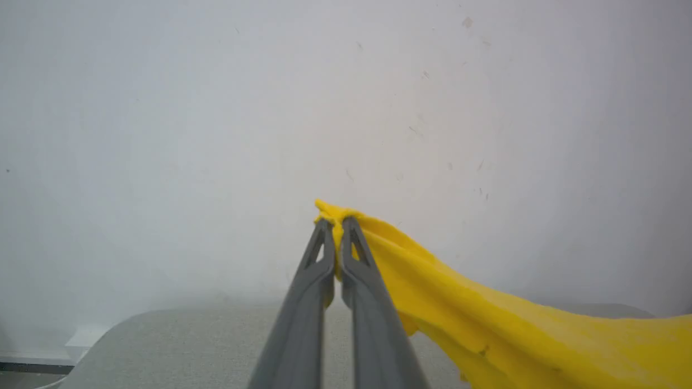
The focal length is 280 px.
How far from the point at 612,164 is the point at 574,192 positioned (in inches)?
3.79

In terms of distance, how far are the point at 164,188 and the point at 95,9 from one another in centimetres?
29.3

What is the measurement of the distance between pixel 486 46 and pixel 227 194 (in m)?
0.520

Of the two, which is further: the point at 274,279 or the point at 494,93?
the point at 274,279

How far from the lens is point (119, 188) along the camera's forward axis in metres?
0.485

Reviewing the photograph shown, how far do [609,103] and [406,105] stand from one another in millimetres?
401

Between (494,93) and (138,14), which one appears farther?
(494,93)

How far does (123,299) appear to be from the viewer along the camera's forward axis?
21.93 inches

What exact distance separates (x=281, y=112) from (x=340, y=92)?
0.340 feet

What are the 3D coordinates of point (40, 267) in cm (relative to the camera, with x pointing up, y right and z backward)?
(-14.5, -60.4, -51.6)

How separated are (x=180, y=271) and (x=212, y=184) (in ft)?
0.681

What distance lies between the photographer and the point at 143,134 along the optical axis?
0.455 meters

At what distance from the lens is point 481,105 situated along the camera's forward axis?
482 mm

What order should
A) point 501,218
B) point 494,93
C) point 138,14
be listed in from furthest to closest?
point 501,218
point 494,93
point 138,14

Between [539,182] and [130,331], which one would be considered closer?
[130,331]

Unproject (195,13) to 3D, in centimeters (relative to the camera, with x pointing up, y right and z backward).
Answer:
(27.2, -22.7, -39.6)

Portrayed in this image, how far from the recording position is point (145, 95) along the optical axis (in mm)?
434

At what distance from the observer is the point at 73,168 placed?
0.466m

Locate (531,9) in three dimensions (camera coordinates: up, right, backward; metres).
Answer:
(0.305, 0.304, -0.428)

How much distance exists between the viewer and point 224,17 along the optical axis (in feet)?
1.315

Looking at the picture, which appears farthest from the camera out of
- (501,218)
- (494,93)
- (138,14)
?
(501,218)

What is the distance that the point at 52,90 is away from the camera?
1.369 feet

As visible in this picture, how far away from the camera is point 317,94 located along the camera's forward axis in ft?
1.489
